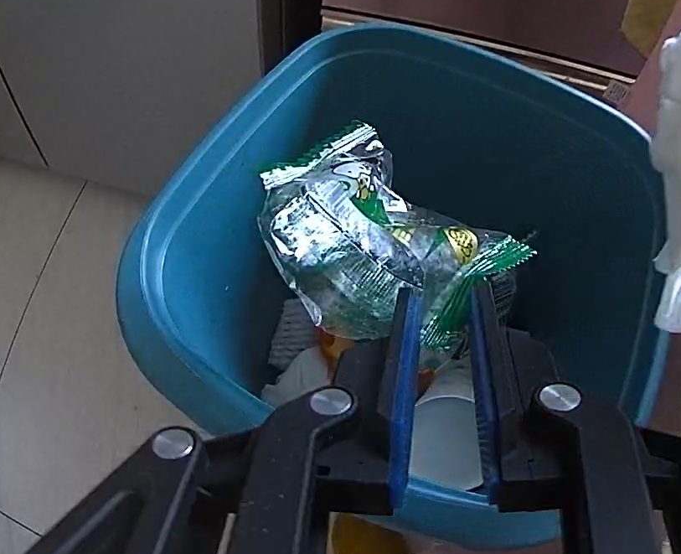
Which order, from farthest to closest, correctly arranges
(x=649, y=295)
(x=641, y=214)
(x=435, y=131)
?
(x=435, y=131) > (x=641, y=214) > (x=649, y=295)

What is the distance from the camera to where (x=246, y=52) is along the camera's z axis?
565mm

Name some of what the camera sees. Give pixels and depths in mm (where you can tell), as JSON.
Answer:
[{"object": "bin", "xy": [401, 97], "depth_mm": 247}, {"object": "green-edged wrapper", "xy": [367, 239]}]

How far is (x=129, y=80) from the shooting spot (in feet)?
2.115

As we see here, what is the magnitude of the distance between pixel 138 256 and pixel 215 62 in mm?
496

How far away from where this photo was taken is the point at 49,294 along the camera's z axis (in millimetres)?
858

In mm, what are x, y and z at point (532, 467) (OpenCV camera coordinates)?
(27, 30, 71)

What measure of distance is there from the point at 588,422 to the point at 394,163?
222mm

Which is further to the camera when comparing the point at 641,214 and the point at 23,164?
the point at 23,164

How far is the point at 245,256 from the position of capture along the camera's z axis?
0.254 metres

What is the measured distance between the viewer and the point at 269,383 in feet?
1.092

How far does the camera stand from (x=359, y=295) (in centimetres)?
14.7

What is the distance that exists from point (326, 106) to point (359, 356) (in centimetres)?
17.7

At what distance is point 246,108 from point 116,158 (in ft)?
2.347

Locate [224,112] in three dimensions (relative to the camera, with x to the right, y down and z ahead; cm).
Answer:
(-16.3, -21.4, 66.5)

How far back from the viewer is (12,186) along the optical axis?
37.44 inches

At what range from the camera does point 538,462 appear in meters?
0.072
